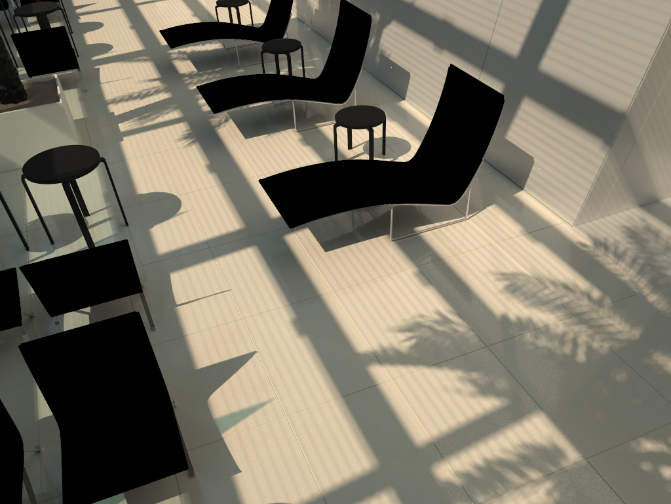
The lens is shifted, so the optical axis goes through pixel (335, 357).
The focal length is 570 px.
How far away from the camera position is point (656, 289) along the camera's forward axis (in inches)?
188

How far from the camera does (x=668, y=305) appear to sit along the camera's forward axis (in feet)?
15.2

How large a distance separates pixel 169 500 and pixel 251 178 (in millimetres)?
4070

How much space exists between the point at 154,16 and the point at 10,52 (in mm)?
3068

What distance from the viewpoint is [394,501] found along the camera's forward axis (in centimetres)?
351

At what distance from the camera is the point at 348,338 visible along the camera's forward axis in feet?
14.9

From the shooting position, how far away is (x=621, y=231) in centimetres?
539

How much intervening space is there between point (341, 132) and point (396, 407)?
175 inches

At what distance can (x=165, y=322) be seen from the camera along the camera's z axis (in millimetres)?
4772

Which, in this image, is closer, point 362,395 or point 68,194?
point 362,395

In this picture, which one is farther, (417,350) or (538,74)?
(538,74)

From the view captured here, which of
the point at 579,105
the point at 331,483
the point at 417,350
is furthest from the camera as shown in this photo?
the point at 579,105

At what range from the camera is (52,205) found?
621cm

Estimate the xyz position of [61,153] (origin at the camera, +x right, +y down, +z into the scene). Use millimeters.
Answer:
(-2565, -1917, 5344)

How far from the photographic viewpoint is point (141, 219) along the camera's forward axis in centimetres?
592

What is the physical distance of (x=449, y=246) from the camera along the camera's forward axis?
5345mm

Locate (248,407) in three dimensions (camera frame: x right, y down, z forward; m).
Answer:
(-0.63, 0.35, 4.09)

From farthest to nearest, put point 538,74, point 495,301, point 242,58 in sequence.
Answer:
point 242,58, point 538,74, point 495,301

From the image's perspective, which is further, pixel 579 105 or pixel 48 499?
pixel 579 105

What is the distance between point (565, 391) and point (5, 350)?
4.34 meters

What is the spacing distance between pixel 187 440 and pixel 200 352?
860 mm

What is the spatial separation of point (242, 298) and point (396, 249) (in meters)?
1.52

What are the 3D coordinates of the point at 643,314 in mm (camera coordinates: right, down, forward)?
(2473, -356, 4582)
